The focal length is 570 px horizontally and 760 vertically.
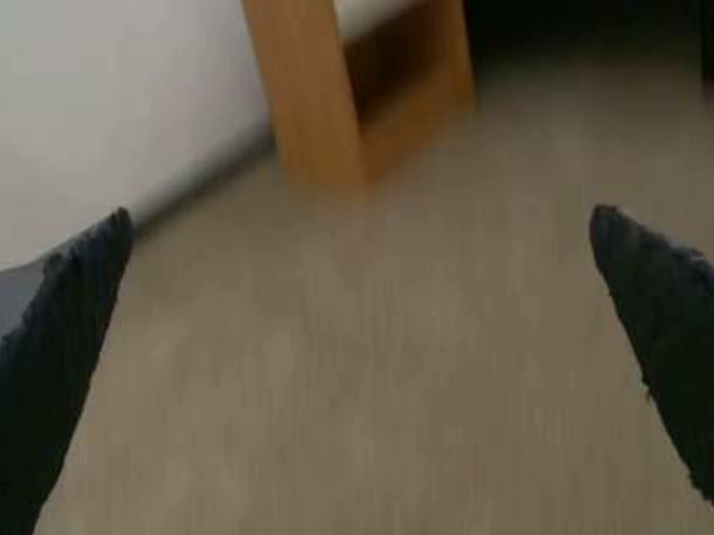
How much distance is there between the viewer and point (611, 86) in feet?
4.17

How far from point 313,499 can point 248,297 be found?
445mm

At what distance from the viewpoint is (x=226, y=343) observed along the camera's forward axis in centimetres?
94.8

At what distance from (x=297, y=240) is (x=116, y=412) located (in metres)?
0.43

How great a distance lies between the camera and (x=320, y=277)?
3.363 ft

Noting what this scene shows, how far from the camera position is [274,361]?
0.87 m

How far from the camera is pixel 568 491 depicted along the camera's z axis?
1.937 feet

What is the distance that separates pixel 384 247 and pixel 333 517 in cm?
47.2

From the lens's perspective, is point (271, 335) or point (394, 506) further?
point (271, 335)

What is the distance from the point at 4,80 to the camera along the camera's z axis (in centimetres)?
114.7

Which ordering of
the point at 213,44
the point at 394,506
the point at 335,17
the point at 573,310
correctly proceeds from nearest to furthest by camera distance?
the point at 394,506
the point at 573,310
the point at 335,17
the point at 213,44

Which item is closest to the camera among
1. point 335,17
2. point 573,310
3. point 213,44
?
point 573,310

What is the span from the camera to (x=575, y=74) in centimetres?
135.8

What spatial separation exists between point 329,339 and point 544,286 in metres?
0.32

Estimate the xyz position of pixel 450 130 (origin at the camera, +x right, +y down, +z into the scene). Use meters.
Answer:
(0.220, -0.247, 1.359)

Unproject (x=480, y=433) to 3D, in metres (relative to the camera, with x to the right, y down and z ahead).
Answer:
(0.141, 0.144, 0.672)

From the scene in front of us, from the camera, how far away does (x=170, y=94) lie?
4.609 ft

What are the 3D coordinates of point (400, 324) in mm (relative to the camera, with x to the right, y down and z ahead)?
(63, 64, 860)

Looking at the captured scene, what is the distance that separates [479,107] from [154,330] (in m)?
0.86

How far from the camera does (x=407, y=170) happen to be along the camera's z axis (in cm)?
125.6

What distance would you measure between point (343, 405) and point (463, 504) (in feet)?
0.68

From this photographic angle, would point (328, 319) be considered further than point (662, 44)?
No
